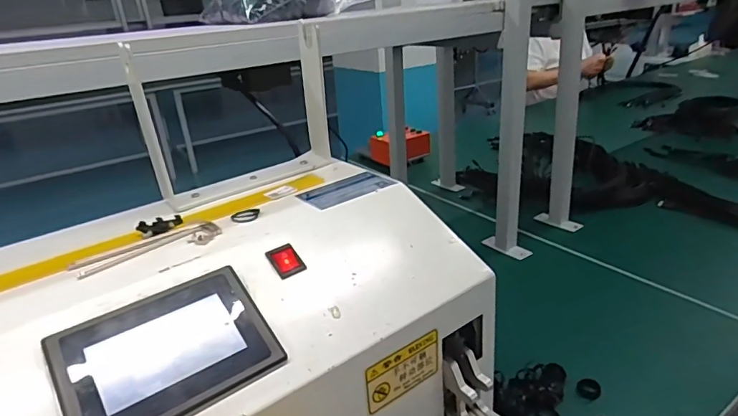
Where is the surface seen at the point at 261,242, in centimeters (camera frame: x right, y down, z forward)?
(-9.7, 3.1, 43.0)

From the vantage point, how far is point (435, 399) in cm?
46.4

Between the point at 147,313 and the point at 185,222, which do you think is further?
the point at 185,222

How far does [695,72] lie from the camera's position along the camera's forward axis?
212.5 cm

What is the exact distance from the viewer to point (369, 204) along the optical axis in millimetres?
488

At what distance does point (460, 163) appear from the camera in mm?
1288

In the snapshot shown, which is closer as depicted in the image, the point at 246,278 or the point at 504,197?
the point at 246,278

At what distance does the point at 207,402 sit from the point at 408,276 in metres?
0.194

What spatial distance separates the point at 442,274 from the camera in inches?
17.20

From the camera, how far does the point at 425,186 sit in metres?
1.249

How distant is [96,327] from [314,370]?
0.160 meters

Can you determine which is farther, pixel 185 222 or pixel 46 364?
pixel 185 222

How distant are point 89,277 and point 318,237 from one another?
192 millimetres

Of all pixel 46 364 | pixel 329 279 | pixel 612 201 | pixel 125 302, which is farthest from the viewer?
pixel 612 201

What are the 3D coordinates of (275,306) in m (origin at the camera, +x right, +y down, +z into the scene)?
(-0.076, 0.080, 0.387)

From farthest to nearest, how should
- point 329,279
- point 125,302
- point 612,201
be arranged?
point 612,201, point 329,279, point 125,302

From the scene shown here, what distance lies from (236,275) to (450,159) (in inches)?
34.87

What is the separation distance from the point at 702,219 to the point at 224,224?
0.947 meters

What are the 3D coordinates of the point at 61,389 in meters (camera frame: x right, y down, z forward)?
(-0.200, 0.118, 0.310)

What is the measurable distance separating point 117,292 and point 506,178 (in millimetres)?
676

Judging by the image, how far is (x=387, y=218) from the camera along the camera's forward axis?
0.477 m

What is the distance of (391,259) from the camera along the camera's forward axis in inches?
17.41

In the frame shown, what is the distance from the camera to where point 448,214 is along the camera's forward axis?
3.579 ft
